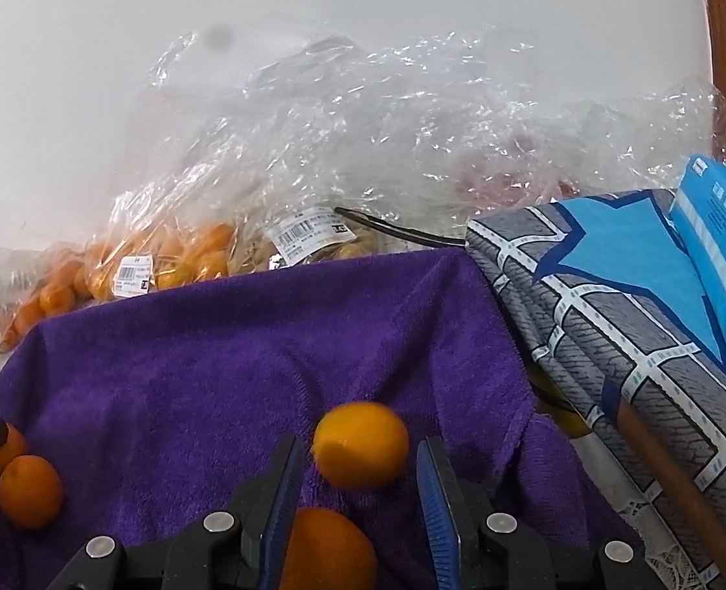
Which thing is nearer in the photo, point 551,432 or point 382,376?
point 551,432

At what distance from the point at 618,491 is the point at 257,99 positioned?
14.67 inches

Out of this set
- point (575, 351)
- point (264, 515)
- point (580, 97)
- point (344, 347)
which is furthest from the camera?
point (580, 97)

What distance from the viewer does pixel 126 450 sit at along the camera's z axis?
17.0 centimetres

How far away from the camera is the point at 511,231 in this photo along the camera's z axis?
7.39 inches

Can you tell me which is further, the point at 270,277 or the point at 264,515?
the point at 270,277

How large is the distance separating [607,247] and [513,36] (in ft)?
0.800

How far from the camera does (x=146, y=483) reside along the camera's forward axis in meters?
0.152

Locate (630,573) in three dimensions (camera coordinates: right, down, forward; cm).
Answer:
(5.1, 4.9, 4.8)

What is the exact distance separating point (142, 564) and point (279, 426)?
0.113 metres

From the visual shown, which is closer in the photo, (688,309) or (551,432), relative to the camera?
(551,432)

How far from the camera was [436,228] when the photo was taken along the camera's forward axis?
0.255m

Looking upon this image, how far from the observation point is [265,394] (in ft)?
0.615

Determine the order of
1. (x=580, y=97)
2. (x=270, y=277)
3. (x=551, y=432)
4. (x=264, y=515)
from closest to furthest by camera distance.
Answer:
(x=264, y=515) < (x=551, y=432) < (x=270, y=277) < (x=580, y=97)

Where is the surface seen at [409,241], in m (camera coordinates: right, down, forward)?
(0.030, -0.035, 0.253)

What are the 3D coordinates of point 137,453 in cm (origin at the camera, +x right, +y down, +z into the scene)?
(-11.5, 7.7, 16.7)

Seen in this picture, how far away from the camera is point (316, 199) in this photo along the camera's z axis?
291 mm

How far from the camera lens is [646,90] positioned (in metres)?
0.304

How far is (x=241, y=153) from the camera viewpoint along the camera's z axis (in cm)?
32.2

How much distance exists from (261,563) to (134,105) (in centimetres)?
41.1

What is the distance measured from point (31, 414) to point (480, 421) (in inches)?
11.10

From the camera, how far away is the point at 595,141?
0.308 m

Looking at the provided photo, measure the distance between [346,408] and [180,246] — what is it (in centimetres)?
22.5
